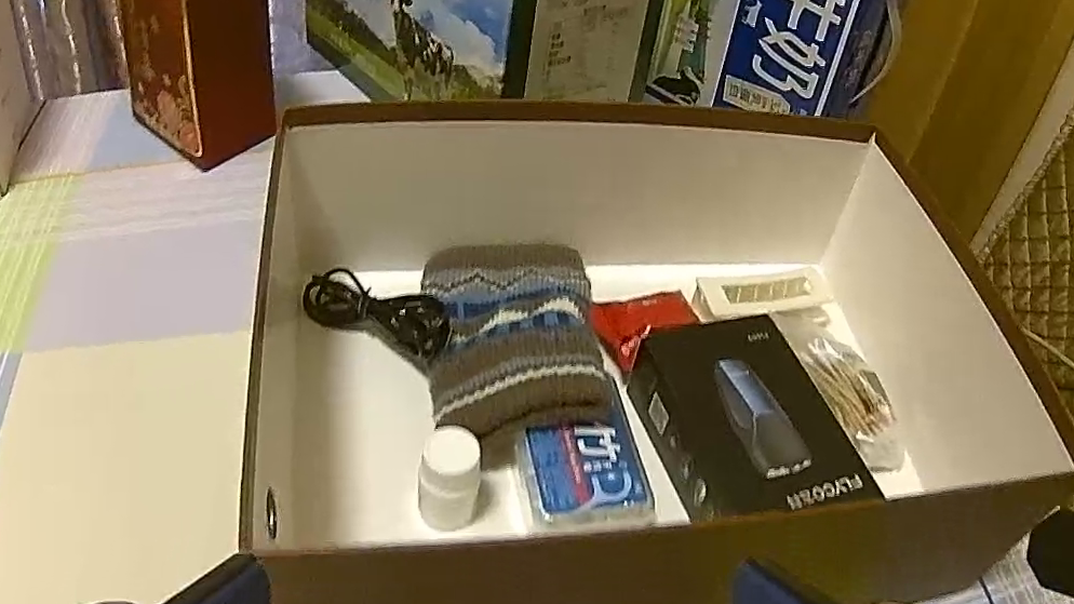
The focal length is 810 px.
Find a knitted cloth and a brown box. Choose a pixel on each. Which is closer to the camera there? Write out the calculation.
Knitted cloth: at (521, 360), depth ≈ 37.6 cm
Brown box: at (197, 28), depth ≈ 43.8 cm
Compare the depths: 37.6 < 43.8
Closer: knitted cloth
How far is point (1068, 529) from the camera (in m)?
0.156
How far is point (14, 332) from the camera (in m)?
0.414
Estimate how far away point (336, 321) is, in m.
0.434
